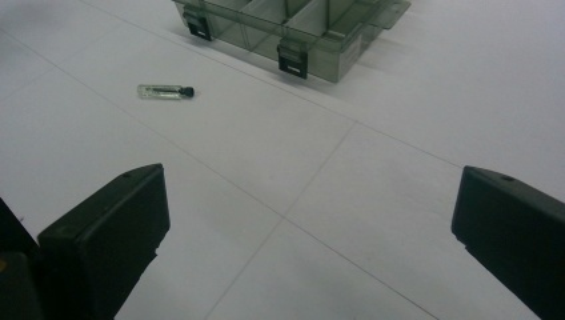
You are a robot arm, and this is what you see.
<question>Where along the depth axis is point [495, 259], counting from the camera? Give it in inches. Digits only.</question>
<answer>3.1</answer>
<question>What's the depth of point [160, 118] in this frame? Give it in inches. Digits only.</question>
<answer>9.7</answer>
<question>Tell me the distance from the camera to point [393, 171]. Give it in inches. Digits only.</question>
<answer>7.7</answer>
<question>Tell me the distance from the camera to point [304, 190]. Give it in inches. Digits only.</question>
<answer>7.7</answer>
